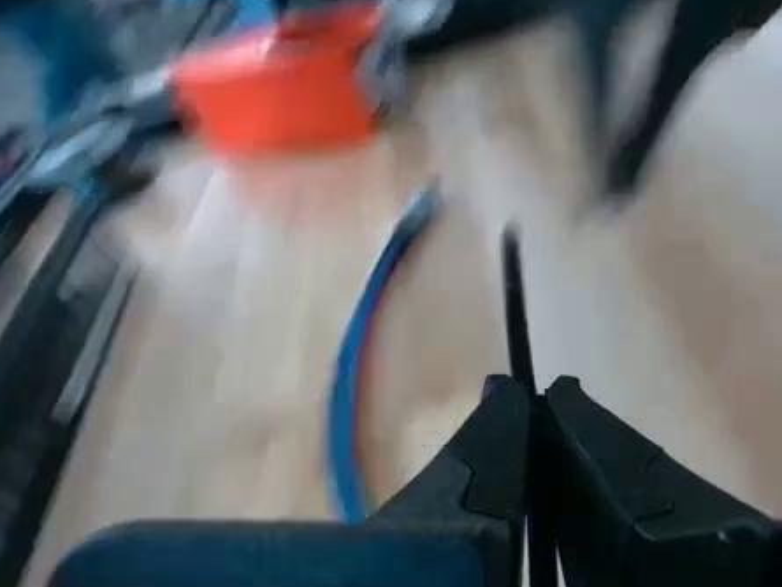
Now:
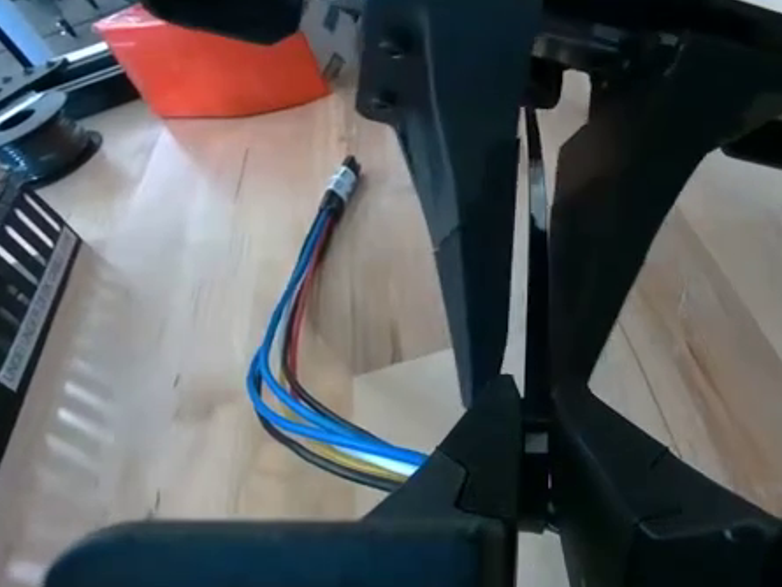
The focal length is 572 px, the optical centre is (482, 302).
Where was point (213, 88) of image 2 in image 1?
[269, 127]
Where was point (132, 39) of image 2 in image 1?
[196, 79]
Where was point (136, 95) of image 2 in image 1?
[193, 130]
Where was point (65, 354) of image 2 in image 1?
[119, 382]
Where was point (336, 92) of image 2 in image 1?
[383, 133]
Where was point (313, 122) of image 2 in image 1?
[364, 162]
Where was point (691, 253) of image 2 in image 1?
[749, 309]
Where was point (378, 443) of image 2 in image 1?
hidden
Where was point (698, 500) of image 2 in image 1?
on the gripper
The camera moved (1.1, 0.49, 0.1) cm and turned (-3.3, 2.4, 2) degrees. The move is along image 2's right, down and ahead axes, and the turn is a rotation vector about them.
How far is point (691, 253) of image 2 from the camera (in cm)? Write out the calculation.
Same point in image 1: (749, 309)
Lens distortion: small
Without the rotation = (749, 309) rotated by (3.3, -2.4, -2) degrees = (720, 267)
Shift in x = 720 - 691 = 29 px
Pixels from centre = 720 - 482 = 238 px
Depth = (focal length × move right - pixels from centre × move ahead) / shift = (572 × 1.1 - 238 × 0.1) / 29 = (629.2 - 23.8) / 29 = 605.4 / 29 = 20.9 cm
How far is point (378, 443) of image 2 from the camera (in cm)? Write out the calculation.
Same point in image 1: hidden, so can't triangulate
Depth ≈ 17.8 cm
